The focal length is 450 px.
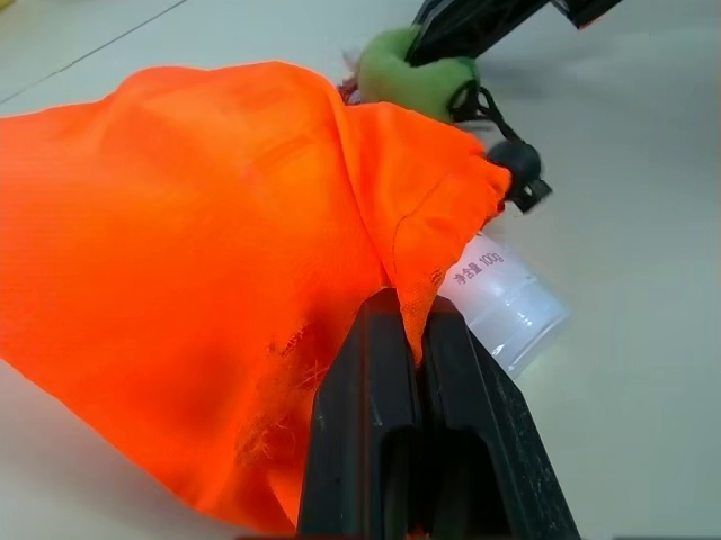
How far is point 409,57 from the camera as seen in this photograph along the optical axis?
7.53 inches

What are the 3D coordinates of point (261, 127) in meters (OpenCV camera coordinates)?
(-0.029, -0.043, 0.132)

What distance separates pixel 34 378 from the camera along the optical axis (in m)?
0.114

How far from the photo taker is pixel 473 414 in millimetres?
61

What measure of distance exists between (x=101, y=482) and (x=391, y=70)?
17.0 cm

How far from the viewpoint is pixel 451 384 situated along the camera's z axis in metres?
0.064

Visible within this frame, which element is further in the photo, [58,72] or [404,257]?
[58,72]

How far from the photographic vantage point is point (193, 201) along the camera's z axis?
0.119 m

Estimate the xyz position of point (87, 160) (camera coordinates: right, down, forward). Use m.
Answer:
(-0.086, -0.036, 0.138)

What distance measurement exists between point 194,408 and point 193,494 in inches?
0.74

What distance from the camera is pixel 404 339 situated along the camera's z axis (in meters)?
0.073

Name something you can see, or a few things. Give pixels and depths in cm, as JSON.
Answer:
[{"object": "white tube", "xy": [501, 298], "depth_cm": 10.4}]

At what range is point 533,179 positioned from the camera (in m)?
0.123

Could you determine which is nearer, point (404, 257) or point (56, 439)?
point (404, 257)

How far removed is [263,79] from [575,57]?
15.5 cm

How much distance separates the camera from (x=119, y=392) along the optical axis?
0.111m

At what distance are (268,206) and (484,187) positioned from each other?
5.4 cm

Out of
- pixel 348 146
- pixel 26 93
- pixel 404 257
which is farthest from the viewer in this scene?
pixel 26 93
